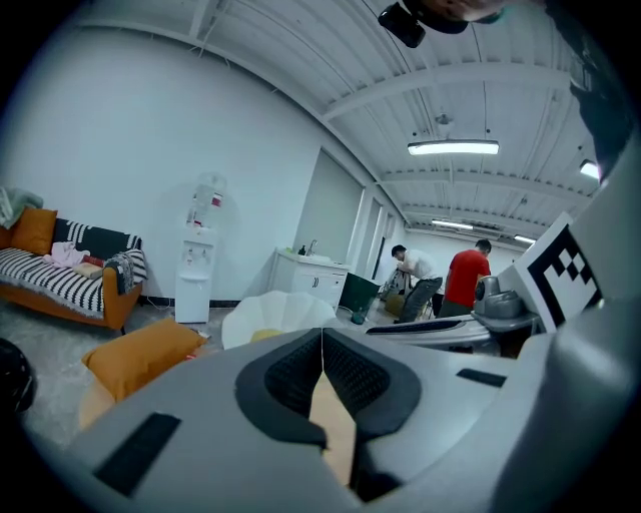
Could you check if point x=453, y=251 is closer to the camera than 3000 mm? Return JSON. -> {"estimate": false}
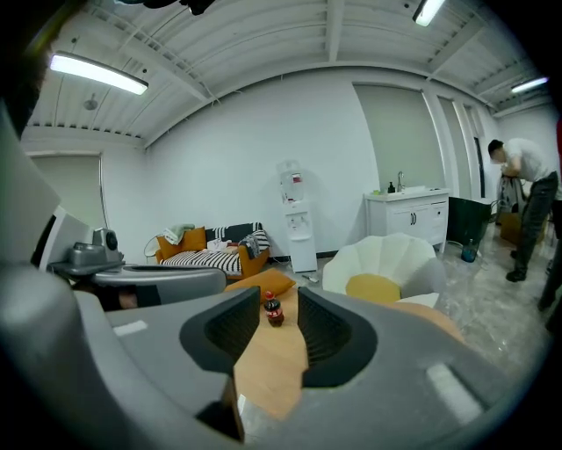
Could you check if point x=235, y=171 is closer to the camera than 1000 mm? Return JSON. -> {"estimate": false}
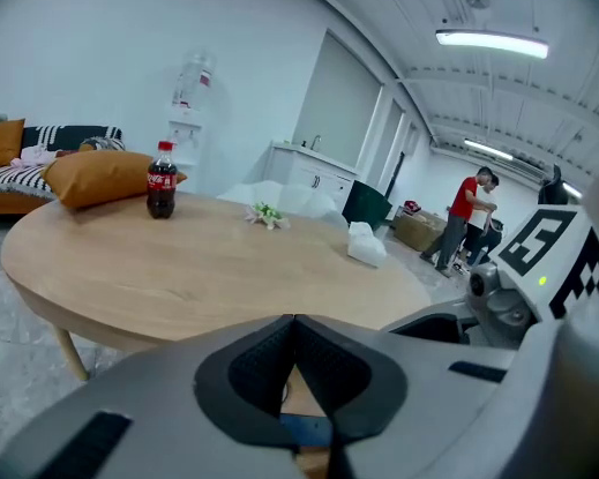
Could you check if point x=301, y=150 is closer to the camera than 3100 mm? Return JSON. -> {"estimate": true}
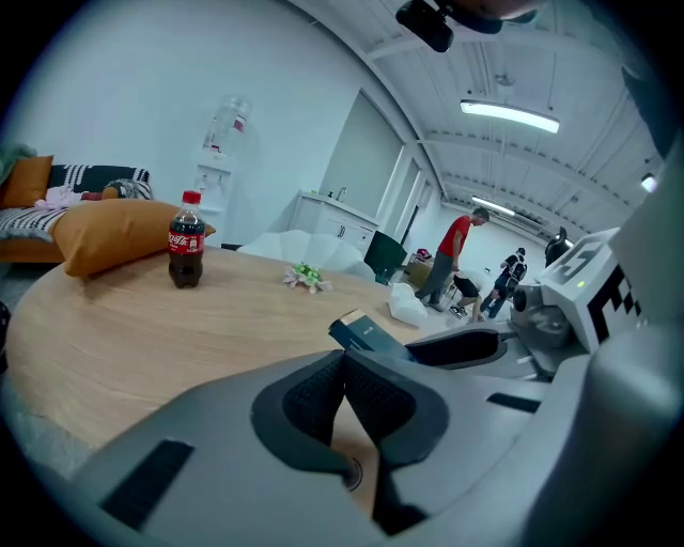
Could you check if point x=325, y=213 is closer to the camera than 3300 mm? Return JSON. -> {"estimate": true}
